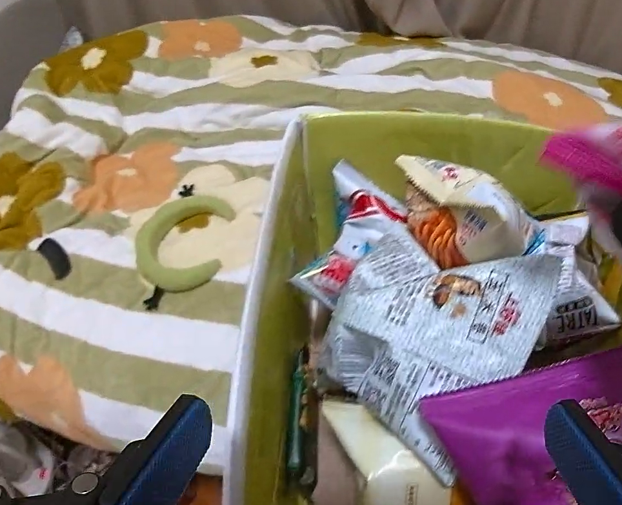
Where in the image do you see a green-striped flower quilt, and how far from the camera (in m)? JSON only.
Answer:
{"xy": [122, 164], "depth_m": 0.773}

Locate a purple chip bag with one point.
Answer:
(548, 461)

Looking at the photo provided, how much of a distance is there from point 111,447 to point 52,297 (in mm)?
262

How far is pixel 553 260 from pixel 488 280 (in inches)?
1.50

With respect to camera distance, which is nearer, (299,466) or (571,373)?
(571,373)

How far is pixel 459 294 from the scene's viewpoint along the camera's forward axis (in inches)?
7.16

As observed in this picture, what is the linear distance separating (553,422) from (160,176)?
77.2 centimetres

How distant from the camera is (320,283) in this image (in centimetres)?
22.8

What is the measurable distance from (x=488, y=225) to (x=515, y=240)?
0.054 feet

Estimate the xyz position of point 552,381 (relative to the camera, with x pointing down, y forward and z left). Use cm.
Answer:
(5.5, 14.2, -10.3)

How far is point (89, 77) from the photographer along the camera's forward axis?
2.694 ft

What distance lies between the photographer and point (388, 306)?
0.584 feet

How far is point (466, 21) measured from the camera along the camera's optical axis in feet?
3.394

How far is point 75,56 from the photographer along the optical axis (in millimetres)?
836

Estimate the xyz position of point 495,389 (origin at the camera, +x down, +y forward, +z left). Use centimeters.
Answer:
(5.8, 14.8, -7.7)

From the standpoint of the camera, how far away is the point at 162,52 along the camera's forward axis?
90.7 centimetres

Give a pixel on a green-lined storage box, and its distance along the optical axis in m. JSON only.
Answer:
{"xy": [277, 345], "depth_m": 0.205}

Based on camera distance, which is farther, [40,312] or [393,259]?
[40,312]

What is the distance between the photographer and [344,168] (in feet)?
0.921

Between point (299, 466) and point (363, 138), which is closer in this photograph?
point (299, 466)
